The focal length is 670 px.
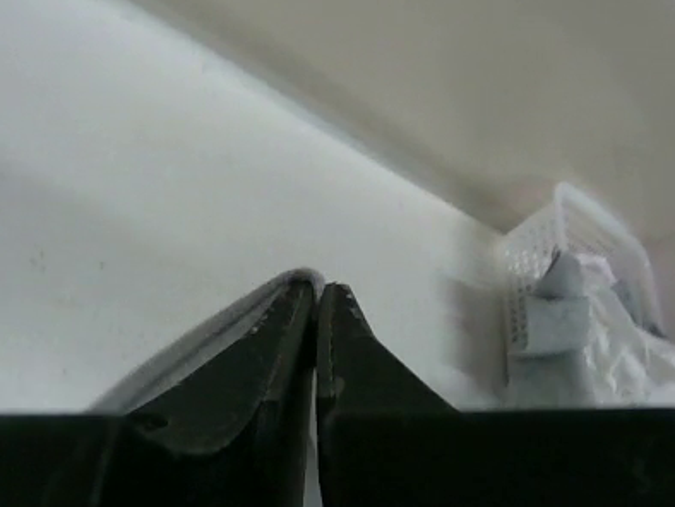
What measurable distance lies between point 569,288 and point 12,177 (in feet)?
1.64

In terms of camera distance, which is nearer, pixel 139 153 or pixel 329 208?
pixel 139 153

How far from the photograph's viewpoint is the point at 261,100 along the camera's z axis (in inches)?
23.19

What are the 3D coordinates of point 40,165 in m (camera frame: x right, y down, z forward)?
(-0.192, -0.057, 0.427)

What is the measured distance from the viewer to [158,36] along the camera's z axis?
20.69 inches

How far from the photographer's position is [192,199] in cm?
50.6

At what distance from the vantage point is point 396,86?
62.3cm

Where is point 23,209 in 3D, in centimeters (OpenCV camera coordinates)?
(-19.5, -2.7, 41.2)

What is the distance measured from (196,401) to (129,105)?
17.60 inches

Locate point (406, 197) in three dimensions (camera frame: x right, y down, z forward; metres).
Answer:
(0.073, -0.059, 0.706)

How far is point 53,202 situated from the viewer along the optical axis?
0.43 meters

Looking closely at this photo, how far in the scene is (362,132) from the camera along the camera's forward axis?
0.67m

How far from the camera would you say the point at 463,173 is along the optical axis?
755mm

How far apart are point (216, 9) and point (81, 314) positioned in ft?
0.91

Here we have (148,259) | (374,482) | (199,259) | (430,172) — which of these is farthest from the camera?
(430,172)

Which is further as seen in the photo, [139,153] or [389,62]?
[389,62]

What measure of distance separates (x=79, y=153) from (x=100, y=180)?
0.02m

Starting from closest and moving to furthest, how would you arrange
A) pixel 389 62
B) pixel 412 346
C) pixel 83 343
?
pixel 83 343, pixel 389 62, pixel 412 346

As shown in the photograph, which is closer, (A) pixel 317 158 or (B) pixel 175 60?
(B) pixel 175 60

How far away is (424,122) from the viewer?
67.3cm

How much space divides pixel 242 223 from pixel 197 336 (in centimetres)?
10.4

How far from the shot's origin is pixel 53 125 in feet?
1.45

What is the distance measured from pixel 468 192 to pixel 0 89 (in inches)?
20.28
